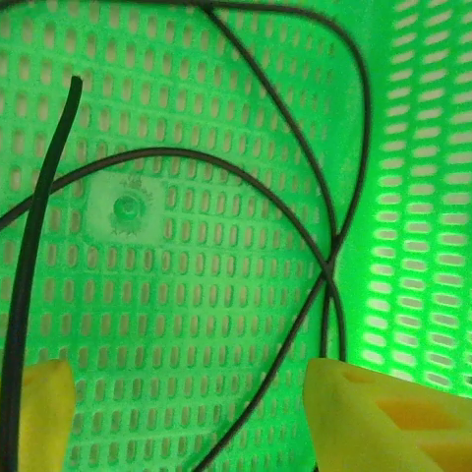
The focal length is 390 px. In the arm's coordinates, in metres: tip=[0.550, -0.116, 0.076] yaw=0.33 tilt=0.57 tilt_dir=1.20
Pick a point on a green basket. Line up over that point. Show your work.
Green basket: at (174, 279)
Going straight down, the gripper lands at: (137, 330)
Error right in the image: about 0.014 m
Error up in the image: about 0.017 m
Image right, in the arm's axes = (cos(yaw), sin(yaw)) = (cos(0.33), sin(0.33)) = (0.946, 0.324)
Image up, in the arm's axes = (-sin(yaw), cos(yaw)) = (-0.324, 0.946)
Move = error right * image right + error up * image up = 0.014 * (0.946, 0.324) + 0.017 * (-0.324, 0.946) = (0.008, 0.021) m
Target = tip + move = (0.550, -0.116) + (0.008, 0.021) = (0.558, -0.095) m
Length of the move = sqrt(0.008^2 + 0.021^2) = 0.022 m
Lined up already (within 0.02 m)? 0.022 >= 0.02, so no
